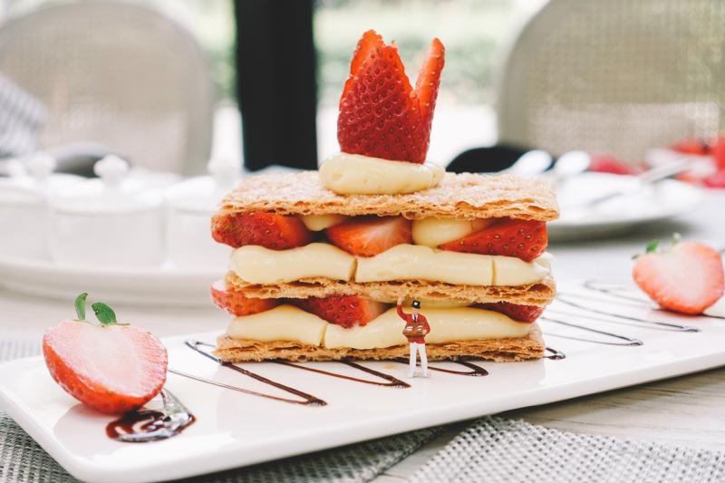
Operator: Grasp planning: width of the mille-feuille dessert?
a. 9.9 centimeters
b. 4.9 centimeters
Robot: a
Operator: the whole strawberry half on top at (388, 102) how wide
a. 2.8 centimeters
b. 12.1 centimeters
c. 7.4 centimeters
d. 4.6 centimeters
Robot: a
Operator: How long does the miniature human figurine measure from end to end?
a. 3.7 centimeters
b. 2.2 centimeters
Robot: b
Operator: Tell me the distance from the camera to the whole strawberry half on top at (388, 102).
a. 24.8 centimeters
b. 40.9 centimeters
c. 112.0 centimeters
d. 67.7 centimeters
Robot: b
